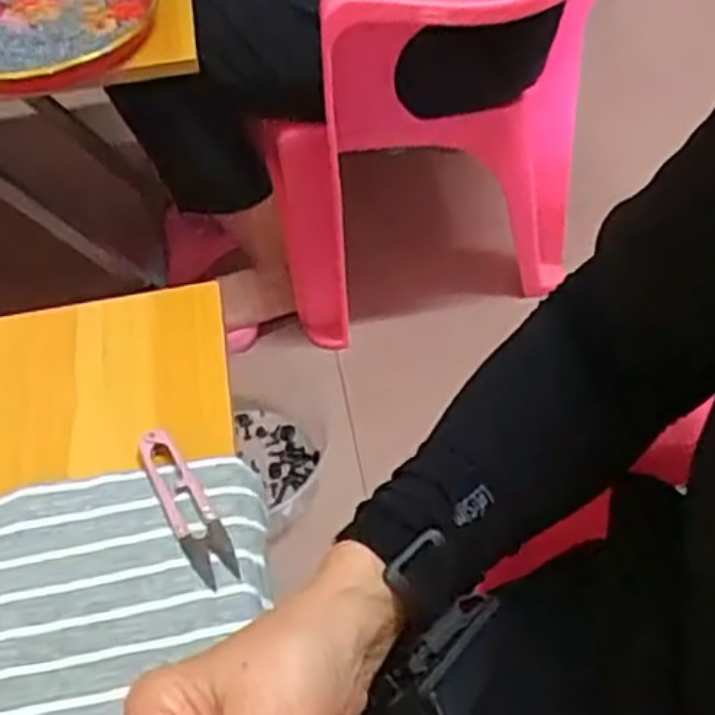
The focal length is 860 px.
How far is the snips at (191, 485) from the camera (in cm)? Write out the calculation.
Endpoints: (156, 430), (236, 577)
Physical size ≈ 9.0 cm
Size in the image = √((236 - 156)² + (577 - 430)²) = 167 px
Distance from the camera = focal length · physical size / size in the image = 860 · 9.0 / 167 = 46.3 cm
